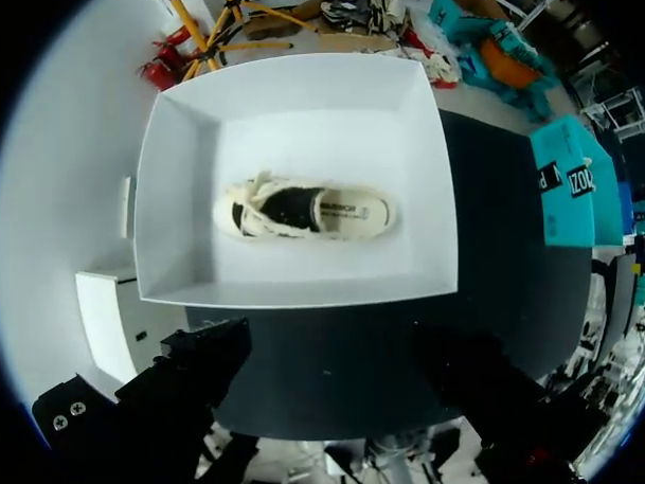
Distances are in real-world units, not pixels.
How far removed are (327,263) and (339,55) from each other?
299 millimetres

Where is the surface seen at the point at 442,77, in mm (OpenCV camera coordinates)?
(789, -1107, 1037)

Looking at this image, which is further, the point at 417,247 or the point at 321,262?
the point at 321,262

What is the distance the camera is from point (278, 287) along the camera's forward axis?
30.4cm

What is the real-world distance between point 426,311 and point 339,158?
0.970ft

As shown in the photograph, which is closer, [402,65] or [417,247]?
[402,65]

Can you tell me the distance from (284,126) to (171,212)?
23.4 cm

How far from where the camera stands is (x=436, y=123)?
0.205m

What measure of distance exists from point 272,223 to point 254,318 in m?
0.181

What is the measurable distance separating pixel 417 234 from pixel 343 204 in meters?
0.117

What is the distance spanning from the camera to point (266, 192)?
27.1cm

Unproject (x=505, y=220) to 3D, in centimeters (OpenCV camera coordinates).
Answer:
(36.7, -4.4, 33.8)

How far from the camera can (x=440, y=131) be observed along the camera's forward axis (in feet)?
0.666

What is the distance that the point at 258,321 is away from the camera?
34.7cm

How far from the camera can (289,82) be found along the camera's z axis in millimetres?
261

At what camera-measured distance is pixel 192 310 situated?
0.351m

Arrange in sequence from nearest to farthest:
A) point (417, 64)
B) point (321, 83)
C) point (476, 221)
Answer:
point (417, 64) → point (321, 83) → point (476, 221)

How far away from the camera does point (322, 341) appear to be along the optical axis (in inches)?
13.59

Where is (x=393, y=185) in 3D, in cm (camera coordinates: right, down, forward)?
(11.4, -9.1, 34.1)

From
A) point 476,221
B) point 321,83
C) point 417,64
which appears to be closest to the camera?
point 417,64

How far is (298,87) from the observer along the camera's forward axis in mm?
276

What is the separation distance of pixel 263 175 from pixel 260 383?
36.2 cm

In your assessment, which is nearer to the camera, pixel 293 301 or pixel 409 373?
pixel 293 301
